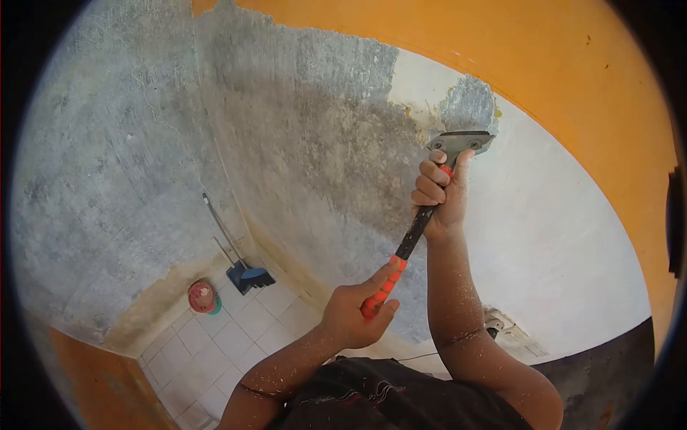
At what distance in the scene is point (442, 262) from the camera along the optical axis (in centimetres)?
29.6

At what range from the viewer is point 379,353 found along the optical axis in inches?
52.51

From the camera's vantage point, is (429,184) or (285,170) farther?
(285,170)

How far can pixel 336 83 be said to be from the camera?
1.186ft

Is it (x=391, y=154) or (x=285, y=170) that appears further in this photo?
(x=285, y=170)

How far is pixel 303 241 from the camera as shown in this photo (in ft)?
3.284

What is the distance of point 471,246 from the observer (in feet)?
1.335

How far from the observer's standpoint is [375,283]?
10.56 inches

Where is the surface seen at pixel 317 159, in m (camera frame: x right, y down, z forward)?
(-0.079, -0.164, 0.558)

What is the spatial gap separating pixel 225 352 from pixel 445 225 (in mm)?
1996

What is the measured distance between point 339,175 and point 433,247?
320mm

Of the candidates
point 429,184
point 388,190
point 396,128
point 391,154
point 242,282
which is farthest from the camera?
point 242,282

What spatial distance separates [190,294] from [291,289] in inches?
35.58

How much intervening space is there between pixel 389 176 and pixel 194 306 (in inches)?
69.72

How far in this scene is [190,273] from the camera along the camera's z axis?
1.427 meters

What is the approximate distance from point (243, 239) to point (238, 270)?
1.044ft

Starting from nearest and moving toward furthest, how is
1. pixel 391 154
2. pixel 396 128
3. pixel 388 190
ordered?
1. pixel 396 128
2. pixel 391 154
3. pixel 388 190

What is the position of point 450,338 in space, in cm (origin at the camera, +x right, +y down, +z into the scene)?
(17.2, 19.5, 30.2)

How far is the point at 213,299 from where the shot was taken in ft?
4.962

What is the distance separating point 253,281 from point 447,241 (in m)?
1.884

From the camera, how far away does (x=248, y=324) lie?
157.5cm

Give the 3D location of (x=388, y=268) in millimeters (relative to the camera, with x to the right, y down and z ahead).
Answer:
(50, 57, 266)

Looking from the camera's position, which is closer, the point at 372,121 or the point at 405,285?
the point at 372,121
